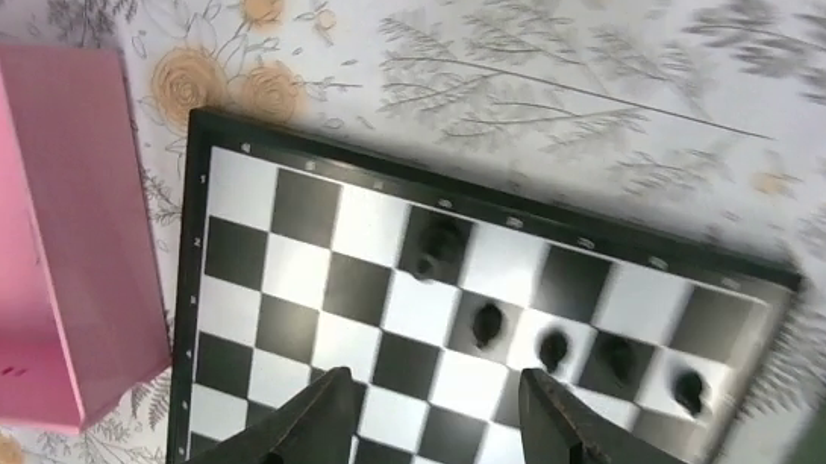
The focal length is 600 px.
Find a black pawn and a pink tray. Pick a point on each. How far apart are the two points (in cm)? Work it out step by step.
Black pawn: at (552, 349), depth ≈ 27.0 cm
Pink tray: at (64, 302), depth ≈ 25.5 cm
Gap across the image ≈ 21.5 cm
Depth gap = 27.0 - 25.5 = 1.5 cm
Total distance = sqrt(gap across the image^2 + depth gap^2) = sqrt(21.5^2 + 1.5^2) = 21.6 cm
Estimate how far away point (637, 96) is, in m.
0.247
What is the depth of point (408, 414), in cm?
30.1
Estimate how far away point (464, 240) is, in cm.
26.4
